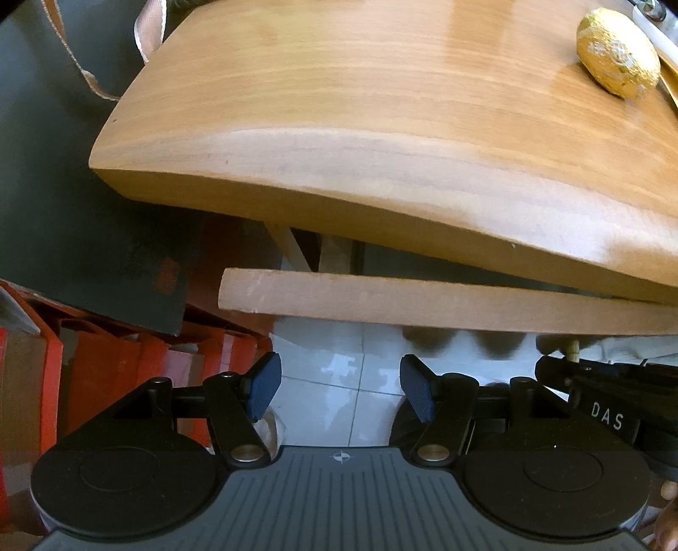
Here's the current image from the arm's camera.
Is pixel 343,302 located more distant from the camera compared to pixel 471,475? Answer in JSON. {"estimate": true}
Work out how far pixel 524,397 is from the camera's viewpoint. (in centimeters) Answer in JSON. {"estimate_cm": 7.7}
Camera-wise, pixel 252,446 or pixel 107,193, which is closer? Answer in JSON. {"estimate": "pixel 252,446"}
